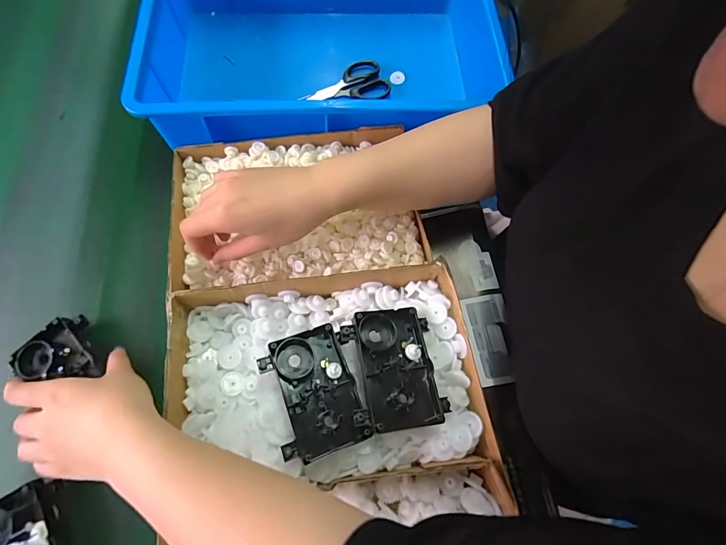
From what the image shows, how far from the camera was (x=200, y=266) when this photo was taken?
383mm

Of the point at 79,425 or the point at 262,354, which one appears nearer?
the point at 79,425

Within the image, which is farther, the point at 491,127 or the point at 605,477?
the point at 491,127

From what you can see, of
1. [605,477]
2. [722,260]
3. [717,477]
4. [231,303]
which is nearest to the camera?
[722,260]

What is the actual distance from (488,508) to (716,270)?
24.2 cm

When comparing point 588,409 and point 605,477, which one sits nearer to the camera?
point 605,477

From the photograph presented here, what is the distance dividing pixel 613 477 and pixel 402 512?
0.167 meters

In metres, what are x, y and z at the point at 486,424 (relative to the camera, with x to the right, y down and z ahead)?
(0.101, 0.125, 0.339)

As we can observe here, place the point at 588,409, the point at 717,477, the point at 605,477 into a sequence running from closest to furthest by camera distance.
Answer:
the point at 717,477, the point at 605,477, the point at 588,409

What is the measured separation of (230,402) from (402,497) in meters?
0.167

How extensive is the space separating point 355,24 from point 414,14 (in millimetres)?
86

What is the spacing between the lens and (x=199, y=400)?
0.337 metres

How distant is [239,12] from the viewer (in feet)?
1.683

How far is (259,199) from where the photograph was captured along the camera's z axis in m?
0.311

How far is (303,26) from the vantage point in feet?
1.750

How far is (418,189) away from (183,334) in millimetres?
257

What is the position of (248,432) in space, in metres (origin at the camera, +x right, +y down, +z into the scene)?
(-0.099, 0.135, 0.338)

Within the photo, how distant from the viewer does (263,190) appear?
1.033 feet

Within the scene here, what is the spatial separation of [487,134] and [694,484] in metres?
0.275

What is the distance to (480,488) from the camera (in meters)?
0.340

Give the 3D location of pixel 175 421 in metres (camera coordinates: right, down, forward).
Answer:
(-0.163, 0.128, 0.339)

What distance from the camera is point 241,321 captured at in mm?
380

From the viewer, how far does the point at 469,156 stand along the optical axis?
35.2cm
